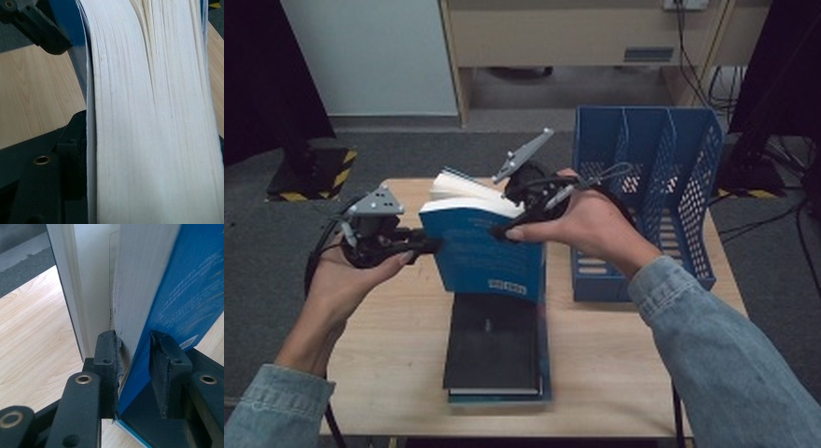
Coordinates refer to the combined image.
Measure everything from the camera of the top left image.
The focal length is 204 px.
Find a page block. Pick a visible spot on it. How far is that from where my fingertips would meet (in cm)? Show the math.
Where the fingertips would meet: pixel (132, 123), depth ≈ 11.2 cm
Page block: pixel (152, 93), depth ≈ 7.2 cm
Ahead = object depth - fingertip depth = 7.2 - 11.2 = -4.0 cm
Right of the fingertips ≈ 0.4 cm
Down from the fingertips ≈ -1.3 cm
Distance = √(ahead² + right² + down²) = √((-4.0)² + 0.4² + (-1.3)²) = 4.2 cm
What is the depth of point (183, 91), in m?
0.07
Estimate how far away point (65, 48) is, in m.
0.15
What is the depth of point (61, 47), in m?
0.15
